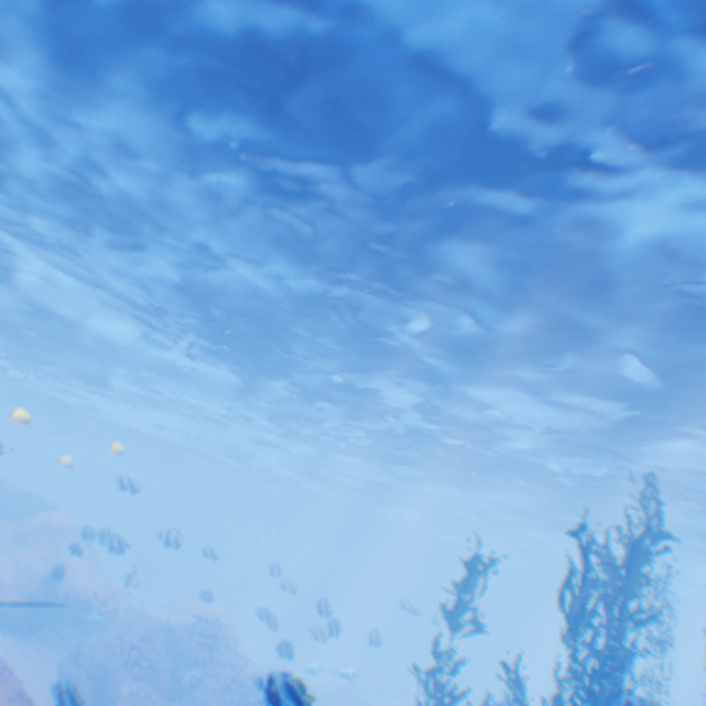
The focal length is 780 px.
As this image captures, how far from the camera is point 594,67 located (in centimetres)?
1068

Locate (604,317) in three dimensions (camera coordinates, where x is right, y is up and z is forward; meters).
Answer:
(5.21, 0.77, 18.13)

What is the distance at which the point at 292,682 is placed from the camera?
8.88 m

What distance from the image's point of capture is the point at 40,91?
44.2 ft

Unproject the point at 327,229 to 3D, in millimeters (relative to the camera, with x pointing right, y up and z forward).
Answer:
(-670, 2601, 16592)

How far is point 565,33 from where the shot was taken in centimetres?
1018

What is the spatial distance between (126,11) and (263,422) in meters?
28.9

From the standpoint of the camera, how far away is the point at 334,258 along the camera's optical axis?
18.0m

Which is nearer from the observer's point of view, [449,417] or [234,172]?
[234,172]

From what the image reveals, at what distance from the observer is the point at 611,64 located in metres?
10.6

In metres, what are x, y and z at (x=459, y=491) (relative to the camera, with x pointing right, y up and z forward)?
(5.37, -7.54, 44.31)

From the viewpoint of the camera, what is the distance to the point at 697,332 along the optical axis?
705 inches

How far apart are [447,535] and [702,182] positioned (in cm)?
5670

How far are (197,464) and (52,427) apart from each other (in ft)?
42.0

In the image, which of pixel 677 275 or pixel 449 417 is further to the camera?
pixel 449 417

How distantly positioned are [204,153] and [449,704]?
44.2m

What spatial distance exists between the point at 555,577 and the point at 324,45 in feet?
242

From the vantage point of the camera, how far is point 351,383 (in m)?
27.9

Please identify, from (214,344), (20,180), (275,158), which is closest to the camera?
(275,158)

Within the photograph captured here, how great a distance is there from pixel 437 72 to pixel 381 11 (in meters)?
1.35

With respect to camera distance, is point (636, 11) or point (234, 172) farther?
point (234, 172)

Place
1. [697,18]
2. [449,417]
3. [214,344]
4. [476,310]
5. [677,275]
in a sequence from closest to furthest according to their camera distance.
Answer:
[697,18] < [677,275] < [476,310] < [214,344] < [449,417]

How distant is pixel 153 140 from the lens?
14.4m
